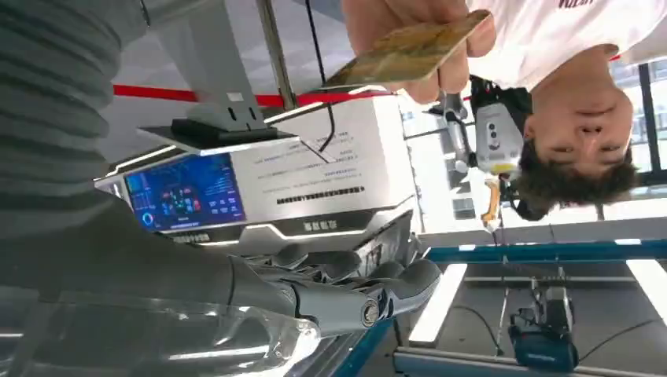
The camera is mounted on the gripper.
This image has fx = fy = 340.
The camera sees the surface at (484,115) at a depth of 1667 mm.
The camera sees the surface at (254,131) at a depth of 1209 mm.
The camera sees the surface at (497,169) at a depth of 1672 mm.
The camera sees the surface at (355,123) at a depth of 5588 mm.
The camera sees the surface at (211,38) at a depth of 1169 mm.
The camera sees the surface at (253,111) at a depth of 1242 mm.
